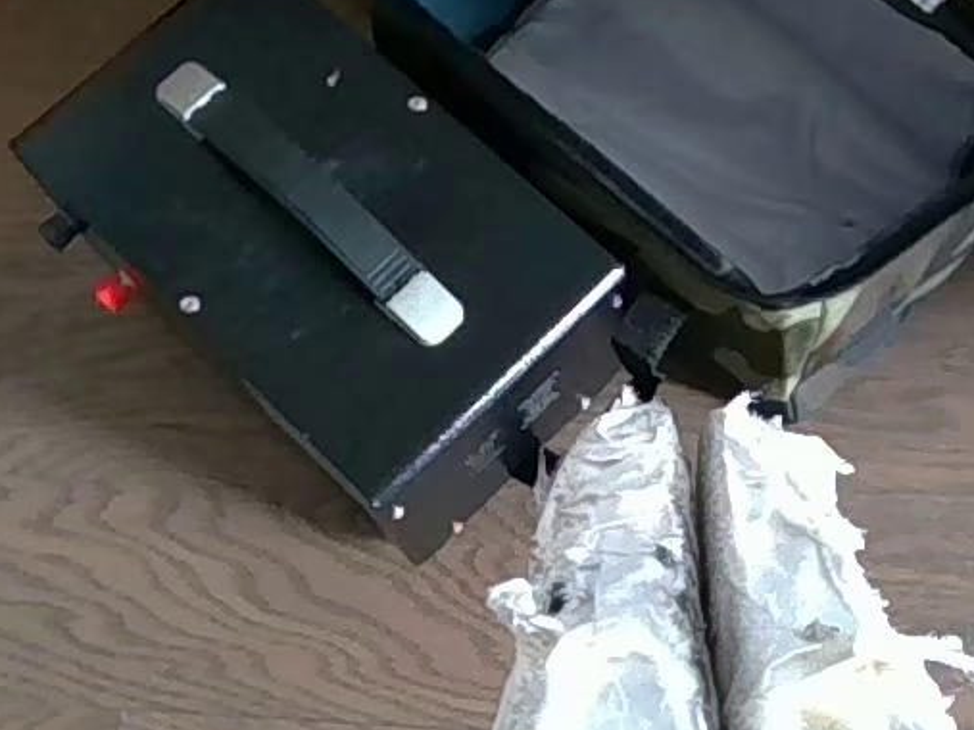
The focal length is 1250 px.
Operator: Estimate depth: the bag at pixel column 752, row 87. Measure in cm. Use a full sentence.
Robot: The z-distance from the camera to the bag at pixel column 752, row 87 is 77.0 centimetres.
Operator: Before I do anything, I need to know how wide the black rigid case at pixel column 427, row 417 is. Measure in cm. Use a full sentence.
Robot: For the black rigid case at pixel column 427, row 417, the width is 16.4 centimetres.
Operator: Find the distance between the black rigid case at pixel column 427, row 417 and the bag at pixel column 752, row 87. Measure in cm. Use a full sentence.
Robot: The real-world distance between the black rigid case at pixel column 427, row 417 and the bag at pixel column 752, row 87 is approximately 34.4 centimetres.
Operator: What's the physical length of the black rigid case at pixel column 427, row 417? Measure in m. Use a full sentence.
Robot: Measured end to end, the black rigid case at pixel column 427, row 417 is approximately 0.286 metres.
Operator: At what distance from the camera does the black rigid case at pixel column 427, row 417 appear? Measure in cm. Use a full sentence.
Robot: The camera is separated from the black rigid case at pixel column 427, row 417 by 57.8 centimetres.
